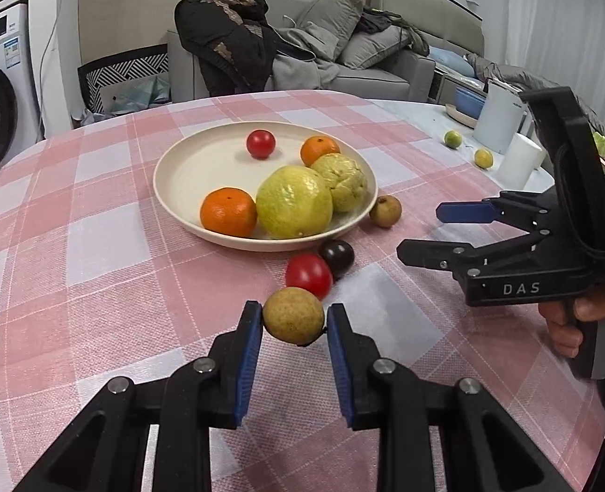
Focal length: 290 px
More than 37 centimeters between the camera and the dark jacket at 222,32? Yes.
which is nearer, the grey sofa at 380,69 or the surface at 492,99 The surface at 492,99.
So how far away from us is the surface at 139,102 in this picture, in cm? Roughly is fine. Approximately 125 centimeters.
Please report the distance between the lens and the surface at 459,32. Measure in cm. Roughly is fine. Approximately 201 centimeters.
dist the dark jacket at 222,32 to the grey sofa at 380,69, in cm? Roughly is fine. Approximately 105 centimeters.
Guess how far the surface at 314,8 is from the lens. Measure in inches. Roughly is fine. Approximately 45 inches.
